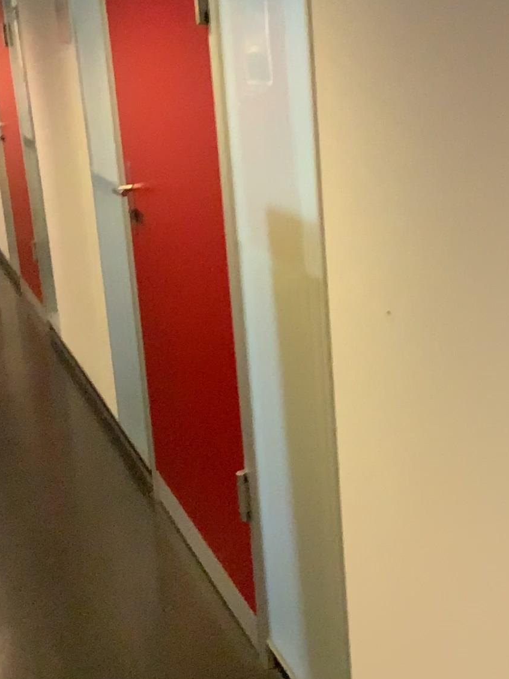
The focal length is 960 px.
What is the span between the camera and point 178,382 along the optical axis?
2743mm

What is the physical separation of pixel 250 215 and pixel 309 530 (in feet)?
2.14

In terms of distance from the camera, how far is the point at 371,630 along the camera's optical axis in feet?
5.66

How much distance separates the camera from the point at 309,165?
164 cm

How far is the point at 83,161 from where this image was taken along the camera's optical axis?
3.80m

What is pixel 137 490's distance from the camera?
3.30 m

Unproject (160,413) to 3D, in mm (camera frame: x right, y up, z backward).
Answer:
(-285, -223, -2964)

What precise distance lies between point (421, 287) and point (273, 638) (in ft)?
4.34

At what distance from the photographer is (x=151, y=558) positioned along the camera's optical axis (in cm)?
285

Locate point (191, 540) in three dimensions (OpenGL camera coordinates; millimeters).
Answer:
(-181, -581, -2876)

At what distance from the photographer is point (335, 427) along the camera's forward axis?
5.69ft

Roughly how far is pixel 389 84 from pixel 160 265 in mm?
1557

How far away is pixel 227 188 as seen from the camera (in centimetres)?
208

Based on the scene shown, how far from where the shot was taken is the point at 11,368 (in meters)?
4.62

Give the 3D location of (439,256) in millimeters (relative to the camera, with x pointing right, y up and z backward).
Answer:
(246, 110, -1259)
